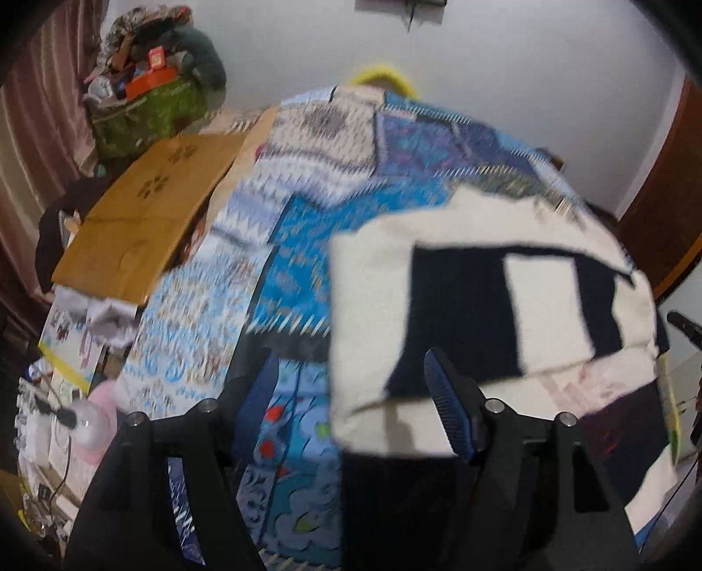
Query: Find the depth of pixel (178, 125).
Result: 73.7 cm.
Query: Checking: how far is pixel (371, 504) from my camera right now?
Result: 12.0 cm.
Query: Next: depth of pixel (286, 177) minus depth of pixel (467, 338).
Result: 20.7 cm.
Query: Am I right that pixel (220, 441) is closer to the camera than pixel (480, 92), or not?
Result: Yes.
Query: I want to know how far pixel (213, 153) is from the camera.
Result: 50.7 cm.
